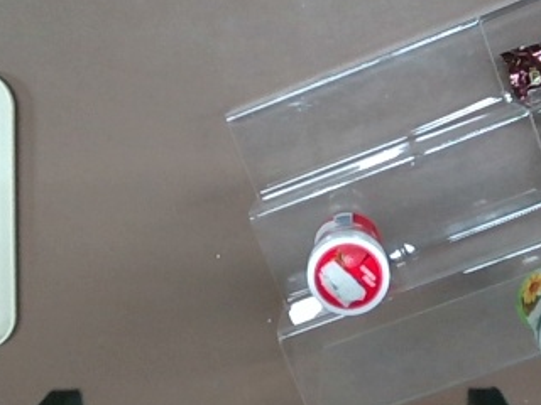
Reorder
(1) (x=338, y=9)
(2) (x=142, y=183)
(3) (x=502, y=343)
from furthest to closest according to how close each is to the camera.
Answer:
(2) (x=142, y=183), (1) (x=338, y=9), (3) (x=502, y=343)

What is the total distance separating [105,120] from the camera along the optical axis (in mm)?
597

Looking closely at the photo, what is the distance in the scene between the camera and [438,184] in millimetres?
567

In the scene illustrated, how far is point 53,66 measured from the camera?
1.953 feet

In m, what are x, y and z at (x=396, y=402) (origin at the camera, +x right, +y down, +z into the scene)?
(0.095, 0.150, 0.507)

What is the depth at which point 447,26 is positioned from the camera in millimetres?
539

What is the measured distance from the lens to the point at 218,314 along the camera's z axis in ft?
2.03

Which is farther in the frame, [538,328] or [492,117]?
[492,117]

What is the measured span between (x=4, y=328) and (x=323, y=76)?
372 mm

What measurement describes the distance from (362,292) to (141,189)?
0.27 metres

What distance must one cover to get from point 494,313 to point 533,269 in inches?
3.44

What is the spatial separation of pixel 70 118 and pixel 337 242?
310mm

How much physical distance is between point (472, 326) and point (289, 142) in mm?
213

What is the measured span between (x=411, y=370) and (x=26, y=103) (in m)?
0.40

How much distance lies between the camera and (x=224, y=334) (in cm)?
62.0

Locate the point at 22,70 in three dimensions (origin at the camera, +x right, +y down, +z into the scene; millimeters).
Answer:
(-215, -116, 600)

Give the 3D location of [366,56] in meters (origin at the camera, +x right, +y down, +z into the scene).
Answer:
(0.080, -0.123, 0.552)

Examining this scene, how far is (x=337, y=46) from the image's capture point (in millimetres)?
556

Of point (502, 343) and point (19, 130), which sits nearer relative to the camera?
point (502, 343)

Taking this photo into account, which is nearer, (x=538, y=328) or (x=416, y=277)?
(x=538, y=328)

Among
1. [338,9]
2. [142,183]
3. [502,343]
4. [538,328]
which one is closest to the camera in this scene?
[538,328]

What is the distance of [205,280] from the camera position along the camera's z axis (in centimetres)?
61.2

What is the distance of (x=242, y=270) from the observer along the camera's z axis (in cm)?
60.8
